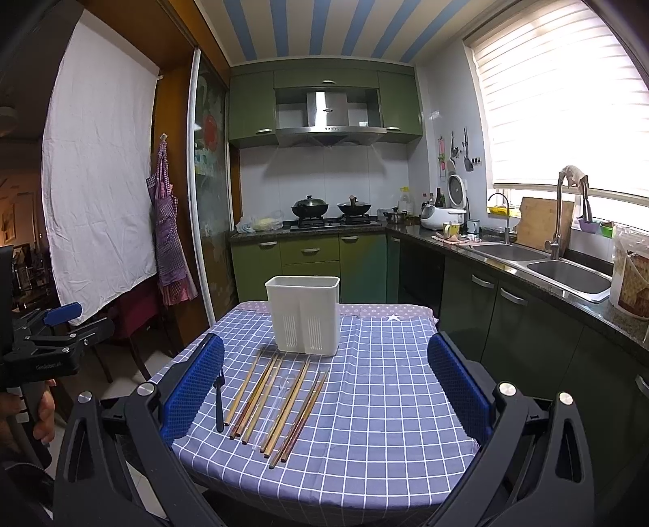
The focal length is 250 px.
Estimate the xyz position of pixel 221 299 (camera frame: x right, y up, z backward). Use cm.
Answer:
(-73.2, -22.9, -169.8)

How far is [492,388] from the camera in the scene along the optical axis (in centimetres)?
6.5

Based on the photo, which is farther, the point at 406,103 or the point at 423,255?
the point at 406,103

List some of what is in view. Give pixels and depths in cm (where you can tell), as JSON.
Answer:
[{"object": "blue checked cloth", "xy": [385, 405], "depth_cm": 35.3}, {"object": "clear plastic spoon", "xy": [276, 405]}, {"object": "white slotted utensil holder", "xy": [304, 314], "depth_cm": 48.6}, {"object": "double sink", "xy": [548, 263]}, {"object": "black fork", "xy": [219, 399], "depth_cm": 37.2}, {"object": "dark chair", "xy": [130, 324], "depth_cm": 113.3}]

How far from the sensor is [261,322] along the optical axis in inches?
26.67

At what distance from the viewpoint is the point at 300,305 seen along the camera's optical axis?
0.482 meters

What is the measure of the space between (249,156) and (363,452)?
2533 mm

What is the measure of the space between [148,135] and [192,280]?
1.002 meters

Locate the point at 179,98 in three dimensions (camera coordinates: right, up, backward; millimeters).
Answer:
(-913, 1081, -1124)

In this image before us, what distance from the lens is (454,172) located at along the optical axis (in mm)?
1727

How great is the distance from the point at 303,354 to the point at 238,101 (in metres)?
2.174

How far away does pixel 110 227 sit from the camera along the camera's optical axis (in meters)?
0.868

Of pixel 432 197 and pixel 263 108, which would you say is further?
pixel 432 197

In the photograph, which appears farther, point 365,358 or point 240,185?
point 240,185

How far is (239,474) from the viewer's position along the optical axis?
0.228m

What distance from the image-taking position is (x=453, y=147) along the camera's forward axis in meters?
1.662

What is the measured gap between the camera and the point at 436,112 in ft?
5.788

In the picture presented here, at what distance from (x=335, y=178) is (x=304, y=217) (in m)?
0.589
